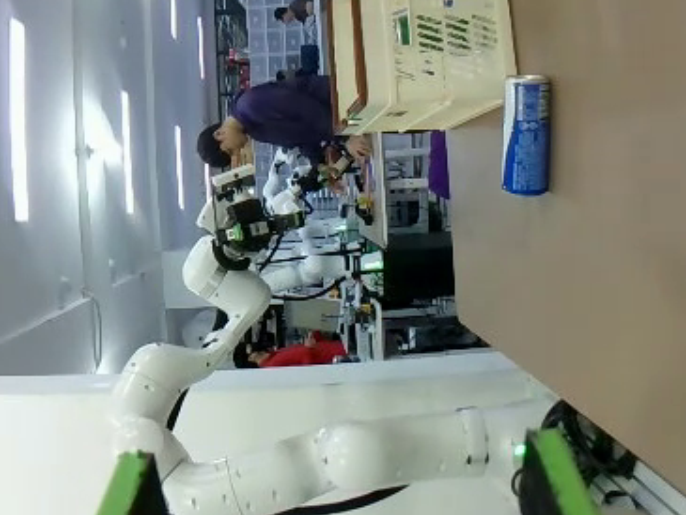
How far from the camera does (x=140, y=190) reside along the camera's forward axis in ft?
17.523

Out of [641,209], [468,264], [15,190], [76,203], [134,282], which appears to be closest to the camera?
[641,209]

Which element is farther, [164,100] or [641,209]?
[164,100]

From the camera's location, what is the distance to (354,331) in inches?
136.91

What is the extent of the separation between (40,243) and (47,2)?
138.2 cm

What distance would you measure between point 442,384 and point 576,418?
1.132 m

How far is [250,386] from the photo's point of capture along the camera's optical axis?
1983 millimetres

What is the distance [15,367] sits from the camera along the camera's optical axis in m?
2.893

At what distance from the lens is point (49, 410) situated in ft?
6.201

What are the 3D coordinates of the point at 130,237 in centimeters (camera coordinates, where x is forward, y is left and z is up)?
(512.8, 165.4, 14.9)

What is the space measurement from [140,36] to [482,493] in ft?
14.879

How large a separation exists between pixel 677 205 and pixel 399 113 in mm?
491

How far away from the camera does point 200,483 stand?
1.000 m

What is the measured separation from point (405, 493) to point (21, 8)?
113.86 inches

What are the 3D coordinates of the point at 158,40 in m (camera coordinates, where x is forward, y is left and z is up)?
(5.597, 1.598, 1.903)

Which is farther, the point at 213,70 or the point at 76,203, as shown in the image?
the point at 213,70

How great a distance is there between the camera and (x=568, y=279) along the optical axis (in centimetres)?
73.3

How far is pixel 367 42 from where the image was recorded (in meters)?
0.799

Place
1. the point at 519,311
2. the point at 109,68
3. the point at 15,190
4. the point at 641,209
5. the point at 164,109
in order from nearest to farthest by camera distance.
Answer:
the point at 641,209 → the point at 519,311 → the point at 15,190 → the point at 109,68 → the point at 164,109

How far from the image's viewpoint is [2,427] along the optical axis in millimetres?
1876

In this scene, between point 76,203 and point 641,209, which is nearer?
point 641,209

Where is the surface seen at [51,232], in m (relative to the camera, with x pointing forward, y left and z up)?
(3.481, 1.588, 0.132)

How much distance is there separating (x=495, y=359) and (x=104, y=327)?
2975 mm
